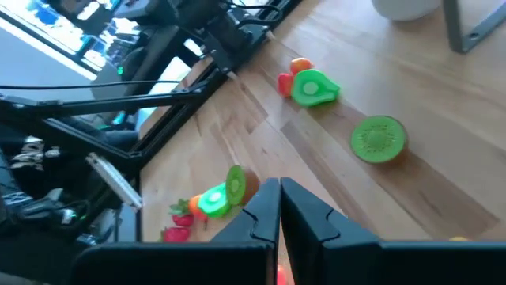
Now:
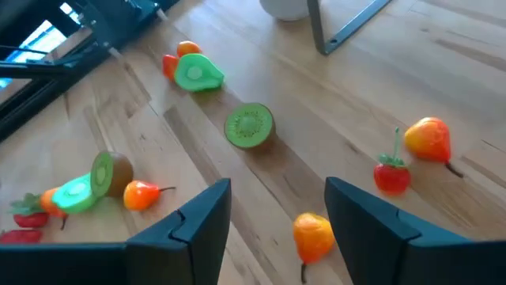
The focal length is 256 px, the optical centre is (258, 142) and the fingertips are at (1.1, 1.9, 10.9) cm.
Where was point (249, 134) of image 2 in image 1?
[379, 148]
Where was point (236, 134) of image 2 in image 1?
[363, 149]
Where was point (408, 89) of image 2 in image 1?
out of view
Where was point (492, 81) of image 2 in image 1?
out of view
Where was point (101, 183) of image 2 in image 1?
[235, 193]
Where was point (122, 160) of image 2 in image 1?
[250, 173]
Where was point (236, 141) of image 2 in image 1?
[364, 156]
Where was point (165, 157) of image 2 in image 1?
[287, 170]
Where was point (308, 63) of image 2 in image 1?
[439, 65]
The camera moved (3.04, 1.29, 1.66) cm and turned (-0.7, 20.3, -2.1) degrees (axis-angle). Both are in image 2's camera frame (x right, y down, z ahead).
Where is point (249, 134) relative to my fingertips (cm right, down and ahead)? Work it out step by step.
Match in image 1: (379, 148)
Lens distortion: small
Without the rotation = (379, 148) rotated by (0.7, -20.3, 2.1) degrees = (280, 147)
Parallax in x = 280 − 249 = 31 px
Pixels from centre = 280 − 258 = 22 px
Depth = (focal length × move right − pixels from centre × move ahead) / parallax = (256 × 3.04 − 22 × 1.66) / 31 = (778.24 − 36.52) / 31 = 741.72 / 31 = 23.9 cm
Right of the camera = (x − centre x) × depth / focal length = (249 − 258) × 23.9 / 256 = -0.8 cm
Down from the camera = (y − centre y) × depth / focal length = (134 − 142) × 23.9 / 256 = -0.7 cm
Offset = (right, down, depth) − fingertips = (-0.8, -0.7, 23.9) − (1.1, 1.9, 10.9) = (-1.9, -2.6, 13.0) cm
Is that point where the fingertips would close? no
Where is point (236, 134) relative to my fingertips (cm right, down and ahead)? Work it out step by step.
Match in image 1: (363, 149)
Lens distortion: small
Without the rotation = (363, 149) rotated by (0.7, -20.3, 2.1) degrees = (267, 147)
Parallax in x = 267 − 236 = 31 px
Pixels from centre = 267 − 258 = 9 px
Depth = (focal length × move right − pixels from centre × move ahead) / parallax = (256 × 3.04 − 9 × 1.66) / 31 = (778.24 − 14.94) / 31 = 763.3 / 31 = 24.6 cm
Right of the camera = (x − centre x) × depth / focal length = (236 − 258) × 24.6 / 256 = -2.1 cm
Down from the camera = (y − centre y) × depth / focal length = (134 − 142) × 24.6 / 256 = -0.8 cm
Offset = (right, down, depth) − fingertips = (-2.1, -0.8, 24.6) − (1.1, 1.9, 10.9) = (-3.2, -2.7, 13.7) cm
Is that point where the fingertips would close? no
